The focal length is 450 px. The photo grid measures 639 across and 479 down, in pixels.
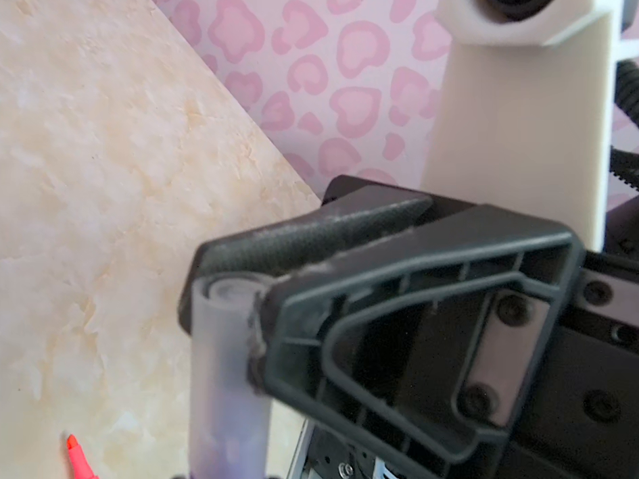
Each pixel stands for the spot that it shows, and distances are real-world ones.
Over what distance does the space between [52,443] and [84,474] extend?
1.04 inches

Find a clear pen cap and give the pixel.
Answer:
(223, 373)

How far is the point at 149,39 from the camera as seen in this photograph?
1.819 ft

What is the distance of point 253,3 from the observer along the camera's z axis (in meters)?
0.643

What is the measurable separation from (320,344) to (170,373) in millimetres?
285

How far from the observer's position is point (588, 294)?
131 mm

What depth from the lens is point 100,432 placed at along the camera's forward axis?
26.8 cm

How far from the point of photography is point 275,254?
0.094 m

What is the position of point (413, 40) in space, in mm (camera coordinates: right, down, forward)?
(113, -241, 628)

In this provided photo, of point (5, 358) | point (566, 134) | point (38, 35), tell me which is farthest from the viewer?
point (38, 35)

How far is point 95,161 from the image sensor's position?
379 millimetres

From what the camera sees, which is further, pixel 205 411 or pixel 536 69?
pixel 536 69

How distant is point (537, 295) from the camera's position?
0.117 metres

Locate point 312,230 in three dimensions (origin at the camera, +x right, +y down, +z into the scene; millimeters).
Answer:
(-2, -2, 101)

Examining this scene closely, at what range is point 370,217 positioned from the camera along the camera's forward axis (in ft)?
0.377

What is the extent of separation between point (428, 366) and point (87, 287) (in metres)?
0.276

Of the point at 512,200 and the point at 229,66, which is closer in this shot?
the point at 512,200

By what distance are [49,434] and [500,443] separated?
9.65 inches
